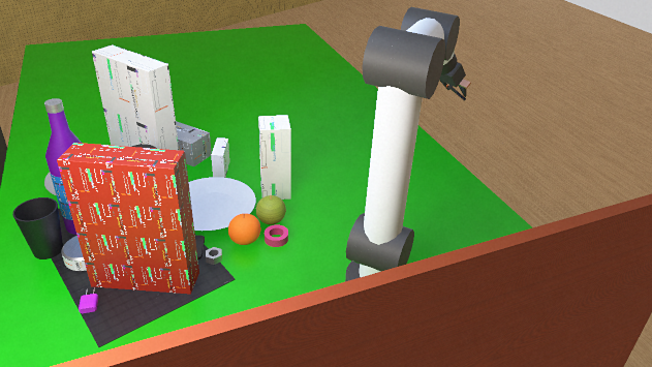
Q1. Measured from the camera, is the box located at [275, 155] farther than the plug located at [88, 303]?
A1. yes

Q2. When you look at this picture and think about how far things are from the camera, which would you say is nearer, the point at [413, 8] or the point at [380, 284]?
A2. the point at [380, 284]

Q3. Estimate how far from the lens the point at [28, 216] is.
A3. 1.11 metres

